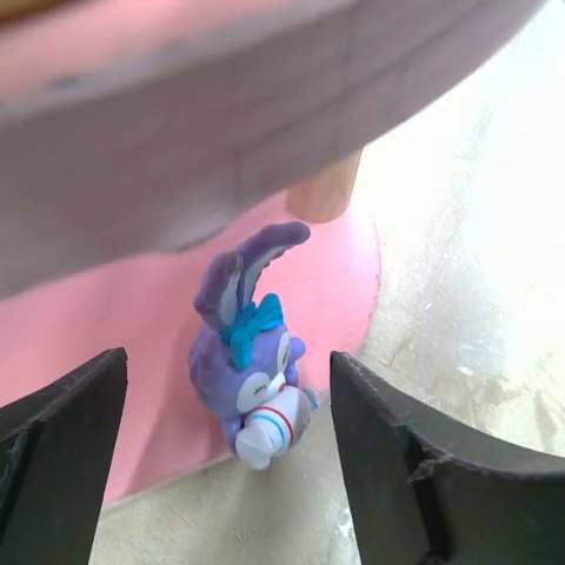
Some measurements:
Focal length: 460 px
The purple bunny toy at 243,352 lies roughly 2.5 centimeters from the fingertips.
